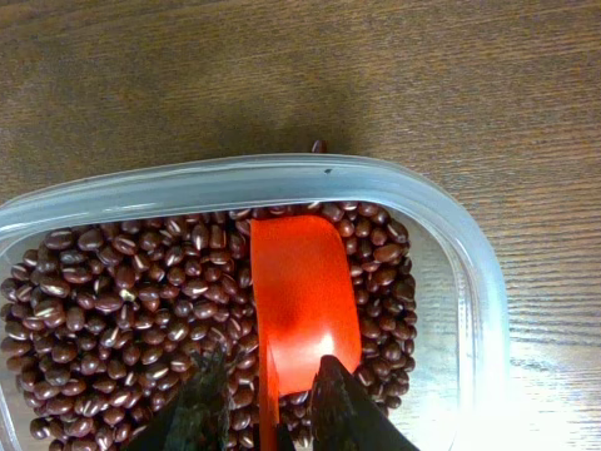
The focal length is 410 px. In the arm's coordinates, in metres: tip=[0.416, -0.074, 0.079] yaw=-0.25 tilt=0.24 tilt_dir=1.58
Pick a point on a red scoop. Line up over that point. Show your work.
Red scoop: at (302, 295)
Going straight down, the gripper lands at: (279, 340)
Gap right in the image ≈ 0.005 m
Gap up in the image ≈ 0.012 m
Image right, in the arm's axes = (cos(yaw), sin(yaw)) = (cos(-0.25), sin(-0.25)) = (0.969, -0.247)
Image up, in the arm's axes = (-sin(yaw), cos(yaw)) = (0.247, 0.969)
Move = gap right · image right + gap up · image up = 0.005 · (0.969, -0.247) + 0.012 · (0.247, 0.969) = (0.008, 0.010) m
Goal = tip + move = (0.416, -0.074) + (0.008, 0.010) = (0.424, -0.064) m
Distance to move = √(0.008² + 0.010²) = 0.013 m
Lined up before the move (within 0.02 m)? 0.013 < 0.02, so yes
